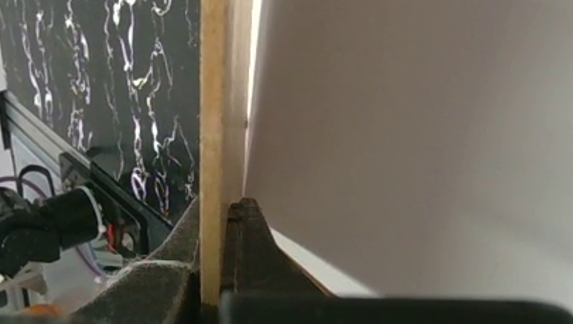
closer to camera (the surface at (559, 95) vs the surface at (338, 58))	The surface at (559, 95).
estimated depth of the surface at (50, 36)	681mm.
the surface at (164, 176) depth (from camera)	561mm.
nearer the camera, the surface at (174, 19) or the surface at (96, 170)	The surface at (174, 19).
